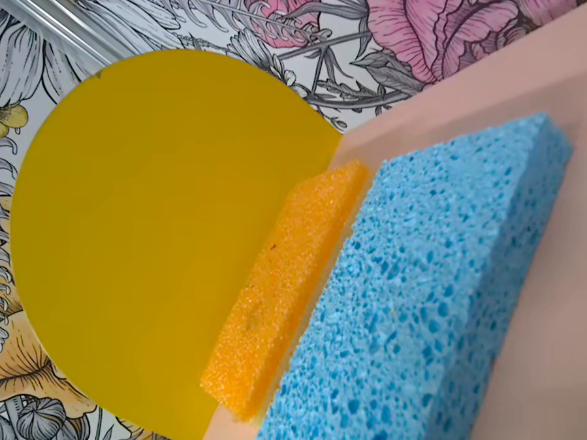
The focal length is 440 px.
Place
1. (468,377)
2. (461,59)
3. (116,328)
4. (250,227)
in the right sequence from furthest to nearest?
(461,59) → (250,227) → (116,328) → (468,377)

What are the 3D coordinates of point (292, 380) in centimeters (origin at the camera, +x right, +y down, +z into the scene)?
(0.0, 5.4, 15.2)

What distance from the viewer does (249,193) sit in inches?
10.10

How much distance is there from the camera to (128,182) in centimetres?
23.1

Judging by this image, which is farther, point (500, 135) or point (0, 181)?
point (0, 181)

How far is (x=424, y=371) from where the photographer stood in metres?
0.107

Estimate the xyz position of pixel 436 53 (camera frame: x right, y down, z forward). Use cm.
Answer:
(12.2, -12.8, 37.9)

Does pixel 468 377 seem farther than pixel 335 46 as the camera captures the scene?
No

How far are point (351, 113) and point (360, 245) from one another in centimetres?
36.2

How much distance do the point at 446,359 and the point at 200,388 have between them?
0.163 meters

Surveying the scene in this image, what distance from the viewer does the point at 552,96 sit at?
0.143 m

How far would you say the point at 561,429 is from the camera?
0.280 ft

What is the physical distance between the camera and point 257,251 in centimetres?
25.3

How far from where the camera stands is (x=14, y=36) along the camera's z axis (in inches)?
23.29

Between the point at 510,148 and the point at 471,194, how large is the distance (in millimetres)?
16

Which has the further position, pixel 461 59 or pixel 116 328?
pixel 461 59

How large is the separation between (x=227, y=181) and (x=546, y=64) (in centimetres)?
16.2

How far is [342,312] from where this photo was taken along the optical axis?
151 millimetres

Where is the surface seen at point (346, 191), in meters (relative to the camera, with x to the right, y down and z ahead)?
(0.024, -0.010, 0.194)

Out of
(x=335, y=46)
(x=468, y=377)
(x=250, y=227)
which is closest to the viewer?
(x=468, y=377)

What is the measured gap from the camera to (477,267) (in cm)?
11.1

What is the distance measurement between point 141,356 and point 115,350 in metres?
0.012

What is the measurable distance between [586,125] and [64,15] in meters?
0.629
